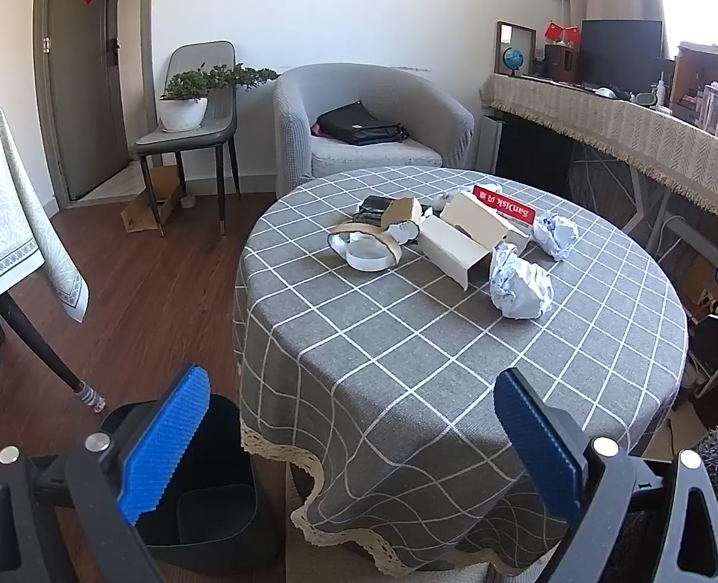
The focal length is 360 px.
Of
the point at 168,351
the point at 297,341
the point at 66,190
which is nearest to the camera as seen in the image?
the point at 297,341

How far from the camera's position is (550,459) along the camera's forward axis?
7.3 cm

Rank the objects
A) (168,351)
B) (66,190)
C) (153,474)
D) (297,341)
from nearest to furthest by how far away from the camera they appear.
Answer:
(153,474), (297,341), (168,351), (66,190)

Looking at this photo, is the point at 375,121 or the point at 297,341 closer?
the point at 297,341

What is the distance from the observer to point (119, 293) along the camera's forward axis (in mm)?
1064

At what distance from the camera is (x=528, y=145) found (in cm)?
149.5

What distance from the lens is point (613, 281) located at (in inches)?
11.94

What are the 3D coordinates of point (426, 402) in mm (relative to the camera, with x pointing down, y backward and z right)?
(63, -194, 38)

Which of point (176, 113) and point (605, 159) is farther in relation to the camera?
point (605, 159)

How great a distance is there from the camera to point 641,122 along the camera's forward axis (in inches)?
27.38

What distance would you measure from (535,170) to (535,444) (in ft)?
5.978

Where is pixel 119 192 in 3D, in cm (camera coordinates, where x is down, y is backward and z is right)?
(-61.5, -186.3, -154.0)

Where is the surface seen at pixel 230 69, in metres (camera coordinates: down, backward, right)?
(-1.005, -1.331, -0.584)

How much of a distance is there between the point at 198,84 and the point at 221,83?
0.173 m

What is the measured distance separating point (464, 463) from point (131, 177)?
2668 millimetres

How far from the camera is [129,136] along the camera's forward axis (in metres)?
2.278

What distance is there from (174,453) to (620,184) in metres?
1.774

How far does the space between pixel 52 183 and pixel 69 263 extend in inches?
74.33

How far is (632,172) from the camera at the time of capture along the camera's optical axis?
0.926 metres

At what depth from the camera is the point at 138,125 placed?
2.293m

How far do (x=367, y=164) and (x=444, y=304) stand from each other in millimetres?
995

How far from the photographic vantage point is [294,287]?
0.917ft

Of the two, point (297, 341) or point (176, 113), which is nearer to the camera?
point (297, 341)
